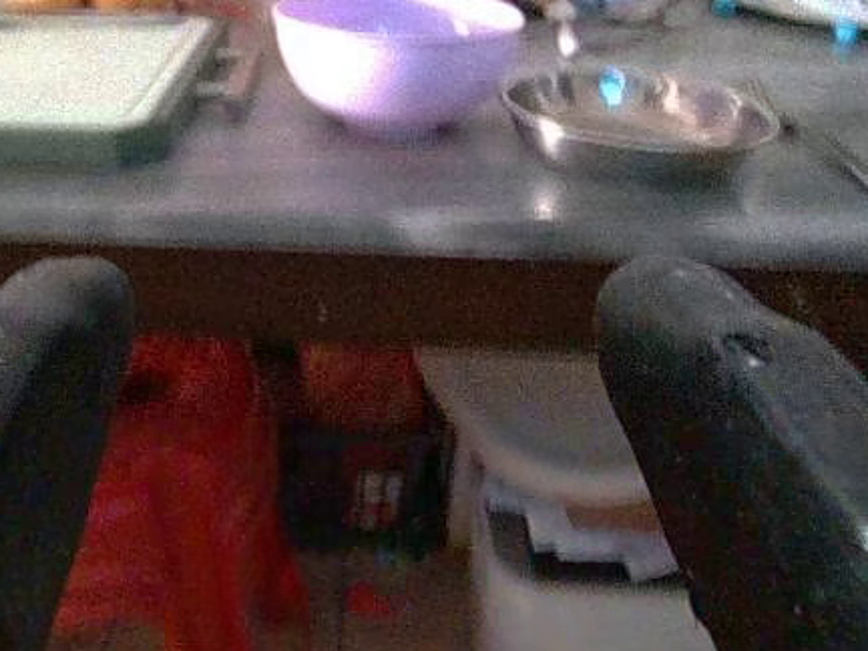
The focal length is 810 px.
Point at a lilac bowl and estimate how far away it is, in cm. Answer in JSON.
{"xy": [396, 61], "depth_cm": 39.8}
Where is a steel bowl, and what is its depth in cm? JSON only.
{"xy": [601, 117], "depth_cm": 46.2}
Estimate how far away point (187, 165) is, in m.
0.42
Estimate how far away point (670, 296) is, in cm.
8.7
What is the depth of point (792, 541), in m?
0.06
